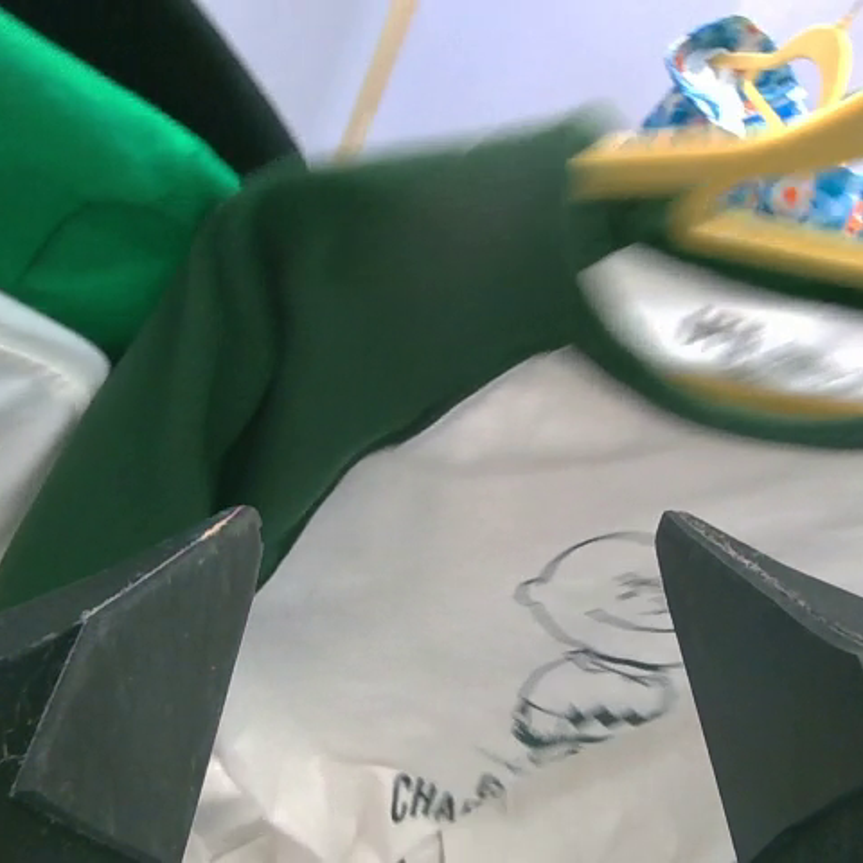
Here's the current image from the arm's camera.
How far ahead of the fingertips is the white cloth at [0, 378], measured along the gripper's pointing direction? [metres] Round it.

0.06

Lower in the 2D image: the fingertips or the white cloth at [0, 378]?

the fingertips

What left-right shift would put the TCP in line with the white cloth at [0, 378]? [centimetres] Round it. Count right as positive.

-13

